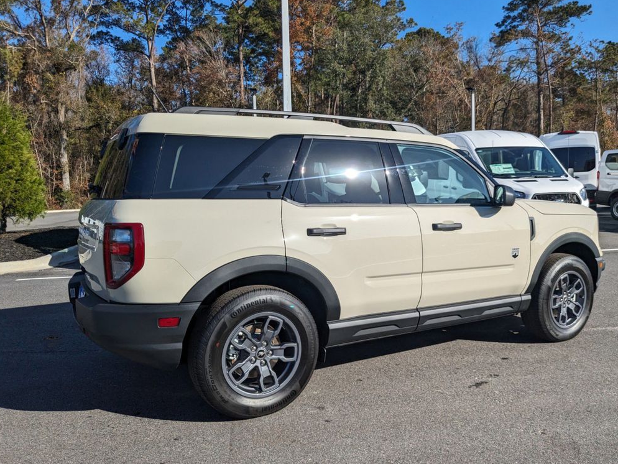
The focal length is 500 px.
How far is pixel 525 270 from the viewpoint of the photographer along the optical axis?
432cm

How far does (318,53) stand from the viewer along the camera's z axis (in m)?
38.0

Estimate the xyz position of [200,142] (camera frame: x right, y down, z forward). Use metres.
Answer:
(-0.71, -0.58, 3.28)

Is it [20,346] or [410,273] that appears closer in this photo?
[410,273]

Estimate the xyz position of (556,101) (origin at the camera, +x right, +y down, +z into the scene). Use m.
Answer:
(23.78, -12.50, 48.24)

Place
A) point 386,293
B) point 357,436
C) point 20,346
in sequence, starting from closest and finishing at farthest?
1. point 357,436
2. point 386,293
3. point 20,346

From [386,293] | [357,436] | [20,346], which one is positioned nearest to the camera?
[357,436]

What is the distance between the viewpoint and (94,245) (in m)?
3.31

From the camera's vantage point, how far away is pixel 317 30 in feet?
126

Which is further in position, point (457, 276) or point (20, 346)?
point (20, 346)

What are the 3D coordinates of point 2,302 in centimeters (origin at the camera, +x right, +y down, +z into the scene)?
(-401, 92, 661)

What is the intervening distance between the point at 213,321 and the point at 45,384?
1.79m

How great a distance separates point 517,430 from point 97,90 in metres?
38.4

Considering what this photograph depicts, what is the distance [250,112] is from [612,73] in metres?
49.9

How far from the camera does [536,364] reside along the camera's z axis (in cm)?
412

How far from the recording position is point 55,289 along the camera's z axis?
733cm

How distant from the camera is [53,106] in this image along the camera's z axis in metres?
32.9

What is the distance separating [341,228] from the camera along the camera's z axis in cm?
348

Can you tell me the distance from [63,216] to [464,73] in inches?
1242

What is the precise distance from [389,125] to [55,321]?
4261 mm

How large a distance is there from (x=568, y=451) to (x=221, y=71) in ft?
109

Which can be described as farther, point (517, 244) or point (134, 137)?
point (517, 244)

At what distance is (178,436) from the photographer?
3.10 meters
